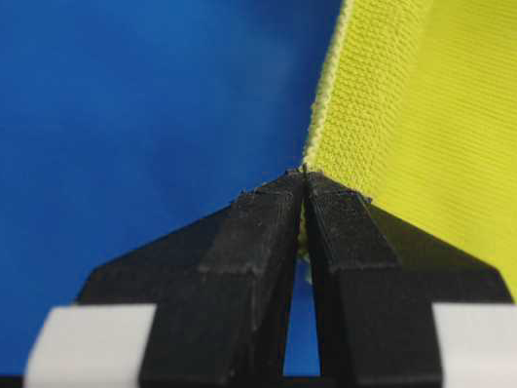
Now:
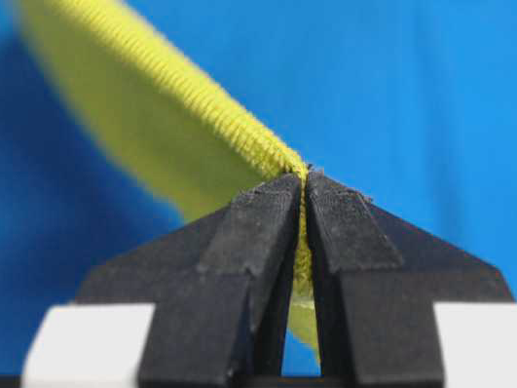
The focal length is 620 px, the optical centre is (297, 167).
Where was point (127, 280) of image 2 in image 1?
on the gripper
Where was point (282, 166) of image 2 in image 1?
moved
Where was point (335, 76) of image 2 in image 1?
out of view
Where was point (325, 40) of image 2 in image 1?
out of view
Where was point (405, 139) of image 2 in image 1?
out of view
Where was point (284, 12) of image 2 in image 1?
out of view
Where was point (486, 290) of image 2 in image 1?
on the gripper
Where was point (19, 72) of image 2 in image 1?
out of view
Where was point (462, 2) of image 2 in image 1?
out of view
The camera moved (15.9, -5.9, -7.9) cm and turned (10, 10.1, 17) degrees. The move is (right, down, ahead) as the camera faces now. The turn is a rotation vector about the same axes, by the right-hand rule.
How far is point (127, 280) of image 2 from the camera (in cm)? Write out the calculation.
Match in image 1: it moves with the camera, so can't triangulate
Estimated depth ~ 8.9 cm
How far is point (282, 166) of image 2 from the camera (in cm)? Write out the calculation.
Match in image 1: it moved, so can't triangulate
Estimated depth ~ 15.9 cm
